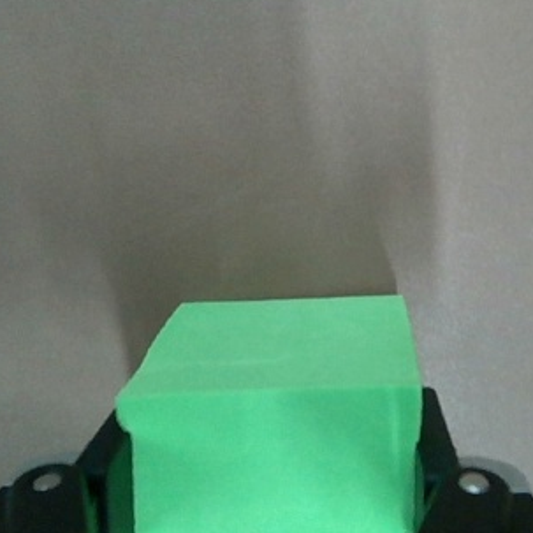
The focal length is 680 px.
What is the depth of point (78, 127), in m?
0.175
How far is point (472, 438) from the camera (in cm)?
19.5
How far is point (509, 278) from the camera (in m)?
0.189
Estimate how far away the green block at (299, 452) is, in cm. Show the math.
True span ≈ 5.4 cm
Endpoints: (134, 452), (414, 452)
Span in pixels = 414 - 134 = 280 px
Depth = focal length × true span / span in pixels = 680 × 5.4 / 280 = 13.1 cm
